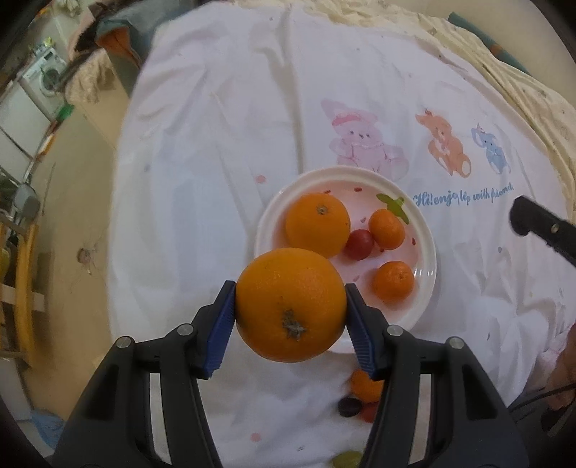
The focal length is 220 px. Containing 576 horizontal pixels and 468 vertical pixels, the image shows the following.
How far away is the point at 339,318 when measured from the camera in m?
0.095

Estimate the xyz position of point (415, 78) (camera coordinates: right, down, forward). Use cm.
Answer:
(28.2, -34.0, 34.6)

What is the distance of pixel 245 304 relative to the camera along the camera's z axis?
0.096 m

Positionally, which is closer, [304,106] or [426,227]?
[426,227]

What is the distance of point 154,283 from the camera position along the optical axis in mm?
180

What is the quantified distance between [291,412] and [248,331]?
0.483ft

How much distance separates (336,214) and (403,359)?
14.7 centimetres

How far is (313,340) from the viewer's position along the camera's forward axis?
90 millimetres

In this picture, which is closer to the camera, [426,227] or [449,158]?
[426,227]

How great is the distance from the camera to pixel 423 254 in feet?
0.720

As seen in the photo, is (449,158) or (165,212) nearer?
(165,212)

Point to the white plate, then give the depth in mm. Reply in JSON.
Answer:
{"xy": [428, 252], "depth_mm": 217}

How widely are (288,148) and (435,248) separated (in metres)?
0.221

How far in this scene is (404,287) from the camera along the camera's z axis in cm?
19.1

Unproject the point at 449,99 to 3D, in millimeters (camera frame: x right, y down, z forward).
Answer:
(361, -296, 334)

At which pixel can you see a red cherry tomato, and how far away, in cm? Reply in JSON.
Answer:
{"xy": [359, 245], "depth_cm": 21.5}

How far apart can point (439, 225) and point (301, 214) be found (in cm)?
18.9

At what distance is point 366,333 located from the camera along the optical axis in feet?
0.247

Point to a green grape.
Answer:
[346, 459]

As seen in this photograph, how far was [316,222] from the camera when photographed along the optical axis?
188 millimetres
